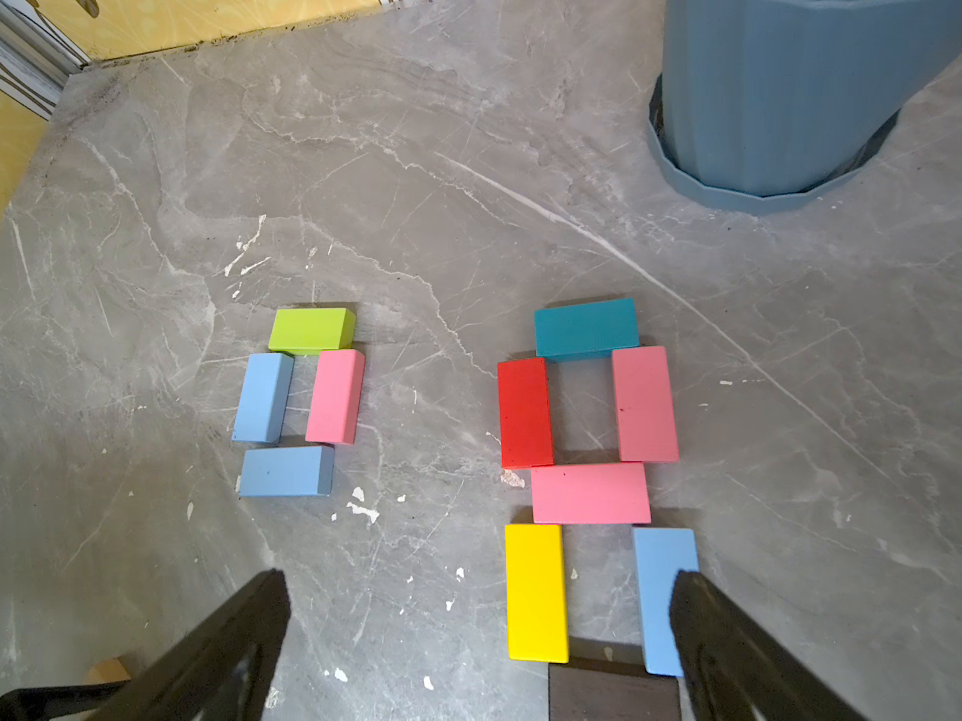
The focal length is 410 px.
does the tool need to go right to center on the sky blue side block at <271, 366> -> no
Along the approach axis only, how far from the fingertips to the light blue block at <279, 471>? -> 145 millimeters
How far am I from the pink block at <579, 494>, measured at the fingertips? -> 137 millimeters
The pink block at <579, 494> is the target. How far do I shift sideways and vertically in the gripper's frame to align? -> right by 57 millimeters, then down by 68 millimeters
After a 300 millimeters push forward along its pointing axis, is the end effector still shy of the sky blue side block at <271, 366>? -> no
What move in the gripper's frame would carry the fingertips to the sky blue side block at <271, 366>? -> left by 145 millimeters, then down by 46 millimeters, then forward by 197 millimeters
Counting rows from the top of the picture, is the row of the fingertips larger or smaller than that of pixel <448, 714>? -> smaller
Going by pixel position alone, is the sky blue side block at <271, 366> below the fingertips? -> no
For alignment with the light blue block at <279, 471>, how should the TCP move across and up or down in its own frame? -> left by 127 millimeters, then down by 91 millimeters
